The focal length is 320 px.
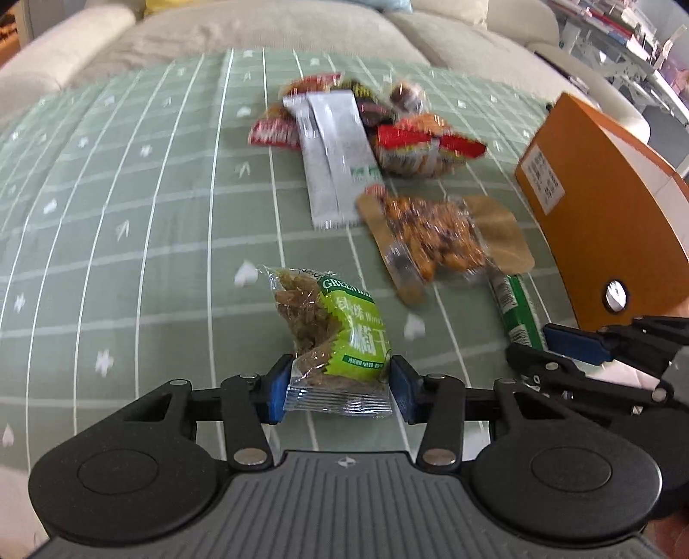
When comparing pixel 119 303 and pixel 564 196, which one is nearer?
pixel 119 303

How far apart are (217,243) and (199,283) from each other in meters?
0.03

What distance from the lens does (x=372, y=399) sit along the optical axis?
0.450 feet

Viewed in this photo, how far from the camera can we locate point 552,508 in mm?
38

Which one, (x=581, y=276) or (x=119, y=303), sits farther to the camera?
(x=581, y=276)

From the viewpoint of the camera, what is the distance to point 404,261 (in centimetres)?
20.3

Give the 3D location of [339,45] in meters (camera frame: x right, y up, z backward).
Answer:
(-0.012, 0.422, -0.443)

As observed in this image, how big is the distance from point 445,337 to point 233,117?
0.920 feet

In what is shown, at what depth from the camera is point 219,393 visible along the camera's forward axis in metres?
0.09

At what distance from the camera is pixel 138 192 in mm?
211

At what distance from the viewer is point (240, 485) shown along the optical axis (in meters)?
0.05

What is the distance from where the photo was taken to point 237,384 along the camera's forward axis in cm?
9.5

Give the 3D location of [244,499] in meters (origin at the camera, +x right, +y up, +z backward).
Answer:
(-0.018, -0.039, -0.047)

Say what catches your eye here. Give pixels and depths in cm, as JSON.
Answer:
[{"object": "beige sofa", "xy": [267, 30], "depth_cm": 43.4}, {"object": "silver packet", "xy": [333, 158], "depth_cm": 23.0}, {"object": "green checked tablecloth", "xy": [142, 240], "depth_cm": 19.2}, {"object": "green raisin packet", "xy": [339, 339], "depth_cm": 12.6}, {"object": "orange box", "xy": [603, 214], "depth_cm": 18.8}, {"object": "nut packet", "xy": [435, 240], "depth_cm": 20.2}]

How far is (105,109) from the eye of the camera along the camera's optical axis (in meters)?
0.27

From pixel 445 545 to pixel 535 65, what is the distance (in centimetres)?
107.4

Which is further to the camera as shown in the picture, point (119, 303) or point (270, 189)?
point (270, 189)

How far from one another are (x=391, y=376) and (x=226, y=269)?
0.12m
